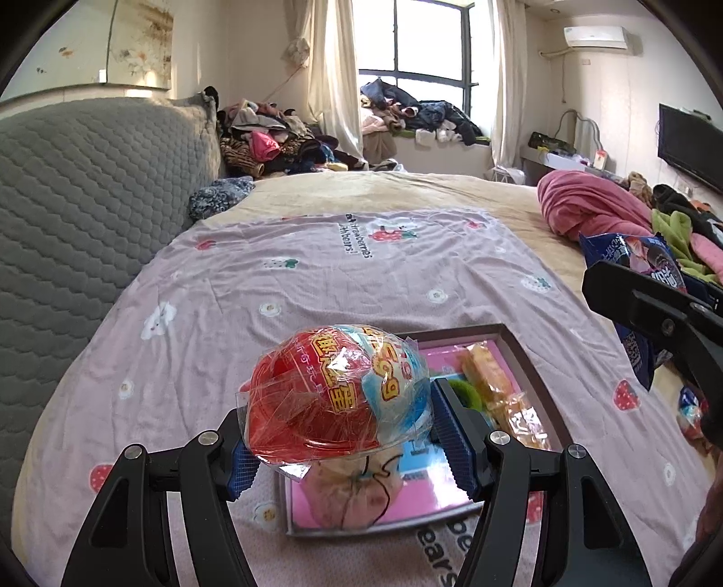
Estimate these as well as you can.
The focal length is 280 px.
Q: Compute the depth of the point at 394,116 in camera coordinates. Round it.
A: 214cm
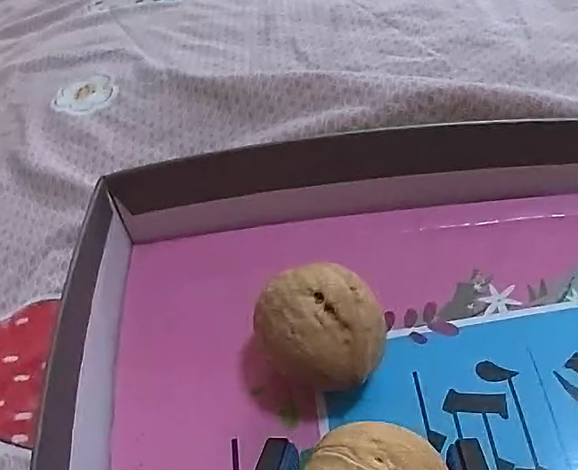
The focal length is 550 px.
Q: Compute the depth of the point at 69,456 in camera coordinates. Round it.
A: 11cm
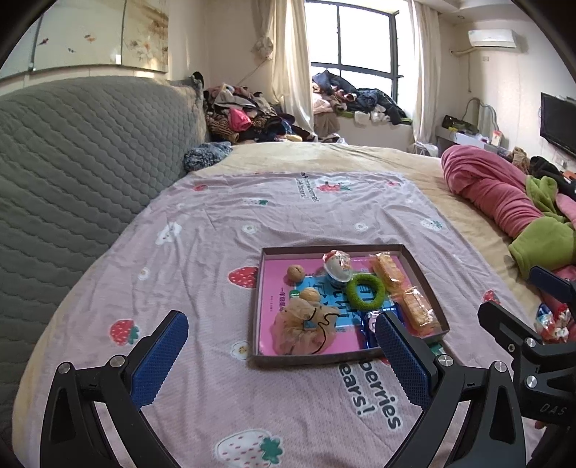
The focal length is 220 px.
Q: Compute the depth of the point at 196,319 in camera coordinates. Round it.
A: 32cm
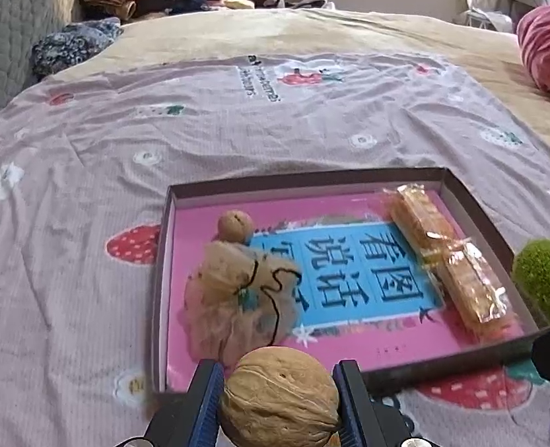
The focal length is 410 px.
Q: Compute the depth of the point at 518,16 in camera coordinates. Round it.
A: 235cm
